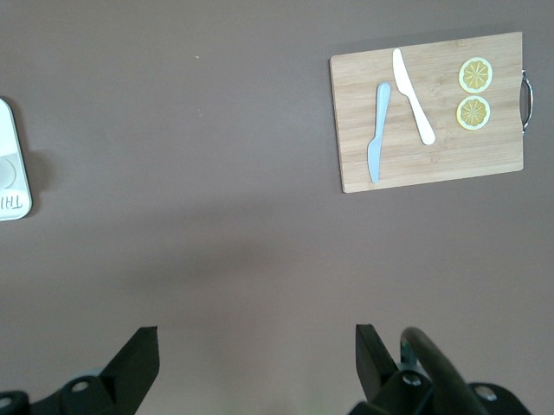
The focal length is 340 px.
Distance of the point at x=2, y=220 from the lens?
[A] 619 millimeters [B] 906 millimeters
A
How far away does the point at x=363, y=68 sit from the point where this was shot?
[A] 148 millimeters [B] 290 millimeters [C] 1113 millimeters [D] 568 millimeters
D
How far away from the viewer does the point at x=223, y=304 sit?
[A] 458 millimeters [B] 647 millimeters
B
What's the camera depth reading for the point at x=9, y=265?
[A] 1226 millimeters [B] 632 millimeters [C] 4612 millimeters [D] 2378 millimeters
B
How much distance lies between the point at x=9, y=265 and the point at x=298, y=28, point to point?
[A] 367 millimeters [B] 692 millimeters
B
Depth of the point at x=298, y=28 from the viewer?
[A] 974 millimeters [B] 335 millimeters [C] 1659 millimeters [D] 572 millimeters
D
